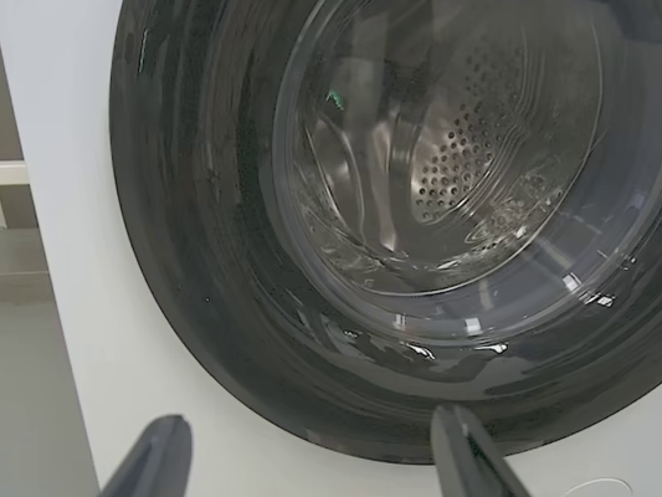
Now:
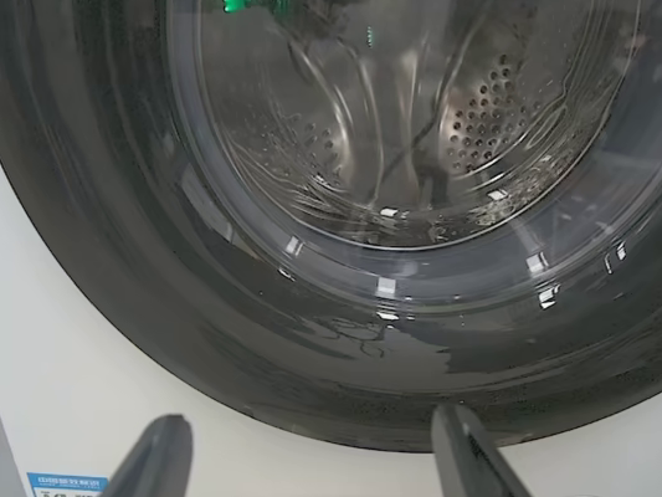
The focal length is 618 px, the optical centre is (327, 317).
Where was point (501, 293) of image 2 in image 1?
[526, 318]
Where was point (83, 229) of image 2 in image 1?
[206, 309]
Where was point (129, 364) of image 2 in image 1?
[224, 423]
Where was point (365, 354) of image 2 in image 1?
[433, 383]
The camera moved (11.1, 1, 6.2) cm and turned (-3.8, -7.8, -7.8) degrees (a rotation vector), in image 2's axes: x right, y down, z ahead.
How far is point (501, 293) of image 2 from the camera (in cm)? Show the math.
In image 1: (526, 318)
Lens distortion: small
Corrected for the turn = (526, 318) rotated by (3.8, 7.8, 7.8) degrees = (624, 310)
Disparity in x = 624 - 501 = 123 px
Pixels from centre = 624 - 327 = 297 px
Depth = (focal length * move right - pixels from centre * move ahead) / disparity = (618 * 11.1 - 297 * 6.2) / 123 = (6859.8 - 1841.4) / 123 = 5018.4 / 123 = 40.8 cm
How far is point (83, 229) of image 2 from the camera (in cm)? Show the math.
In image 1: (206, 309)
Lens distortion: small
Corrected for the turn = (206, 309) rotated by (3.8, 7.8, 7.8) degrees = (296, 258)
Disparity in x = 296 - 83 = 213 px
Pixels from centre = 296 - 327 = -31 px
Depth = (focal length * move right - pixels from centre * move ahead) / disparity = (618 * 11.1 - (-31) * 6.2) / 213 = (6859.8 - (-192.2)) / 213 = 7052 / 213 = 33.1 cm
